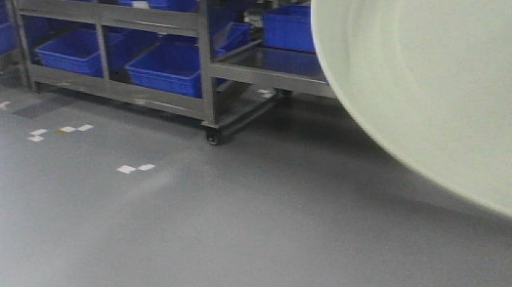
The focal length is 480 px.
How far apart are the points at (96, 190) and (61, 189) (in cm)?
17.6
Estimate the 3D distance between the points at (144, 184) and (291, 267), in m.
0.760
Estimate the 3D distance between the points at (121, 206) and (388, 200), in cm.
98.6
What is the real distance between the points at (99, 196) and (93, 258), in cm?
35.0
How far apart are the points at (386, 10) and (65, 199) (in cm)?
180.2
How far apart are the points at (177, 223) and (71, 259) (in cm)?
36.2
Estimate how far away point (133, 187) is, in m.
1.887
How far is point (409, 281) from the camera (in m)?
1.377
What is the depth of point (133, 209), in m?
1.768
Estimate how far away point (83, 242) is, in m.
1.583
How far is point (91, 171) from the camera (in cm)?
203.0
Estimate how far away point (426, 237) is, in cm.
155.7
